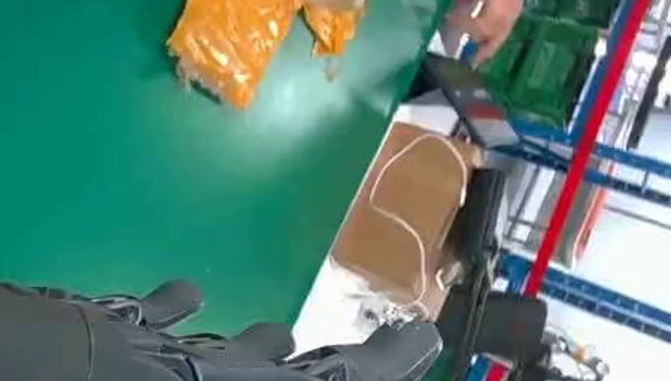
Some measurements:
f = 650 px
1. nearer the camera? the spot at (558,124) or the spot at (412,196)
Should be the spot at (412,196).
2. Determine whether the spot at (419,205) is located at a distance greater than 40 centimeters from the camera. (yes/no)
yes
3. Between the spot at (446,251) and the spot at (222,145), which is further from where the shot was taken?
That would be the spot at (446,251).
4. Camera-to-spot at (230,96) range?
The camera is 51.6 centimeters from the spot at (230,96).
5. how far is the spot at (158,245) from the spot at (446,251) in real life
Estimated: 45.7 centimeters.
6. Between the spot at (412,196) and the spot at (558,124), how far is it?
Estimated: 194.5 centimeters.
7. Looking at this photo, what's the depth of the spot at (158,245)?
That's 51.8 centimeters.
